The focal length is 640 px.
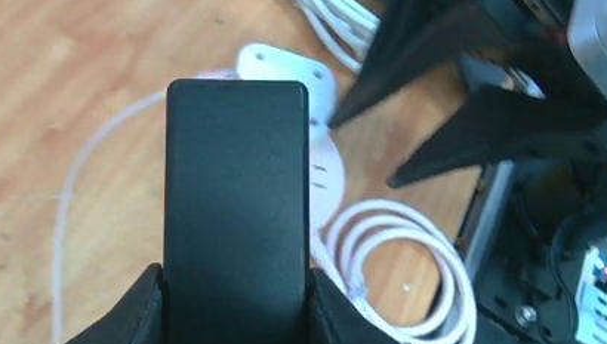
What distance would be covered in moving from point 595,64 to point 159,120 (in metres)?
0.271

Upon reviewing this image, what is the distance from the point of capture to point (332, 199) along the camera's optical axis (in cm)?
39.9

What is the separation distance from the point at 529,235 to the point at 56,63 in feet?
1.130

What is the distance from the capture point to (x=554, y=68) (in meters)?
0.282

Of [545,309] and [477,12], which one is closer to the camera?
[477,12]

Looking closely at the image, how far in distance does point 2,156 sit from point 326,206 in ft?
0.641

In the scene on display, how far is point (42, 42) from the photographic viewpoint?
0.407m

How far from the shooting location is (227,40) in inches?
18.30

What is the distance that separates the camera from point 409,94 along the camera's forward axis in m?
0.506

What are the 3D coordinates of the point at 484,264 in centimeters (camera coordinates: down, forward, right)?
(6.4, 44.9, 12.3)

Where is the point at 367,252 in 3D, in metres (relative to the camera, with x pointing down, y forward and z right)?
(0.051, 0.408, 0.040)

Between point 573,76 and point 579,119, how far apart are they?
2.1 cm

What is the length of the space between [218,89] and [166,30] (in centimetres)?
33.9

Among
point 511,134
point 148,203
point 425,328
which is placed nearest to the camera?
point 511,134

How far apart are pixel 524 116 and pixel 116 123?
239mm

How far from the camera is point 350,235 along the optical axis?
41.4 cm

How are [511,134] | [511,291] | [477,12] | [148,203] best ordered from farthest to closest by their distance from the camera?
[511,291] > [148,203] > [511,134] > [477,12]

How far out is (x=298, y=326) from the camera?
0.405 ft

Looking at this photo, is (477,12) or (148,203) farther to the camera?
(148,203)

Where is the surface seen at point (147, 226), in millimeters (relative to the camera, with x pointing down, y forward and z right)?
(32, 375, -94)

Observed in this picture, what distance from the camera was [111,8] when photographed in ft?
1.444

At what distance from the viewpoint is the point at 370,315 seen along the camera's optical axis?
389 millimetres

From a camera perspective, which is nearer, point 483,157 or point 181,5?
point 483,157
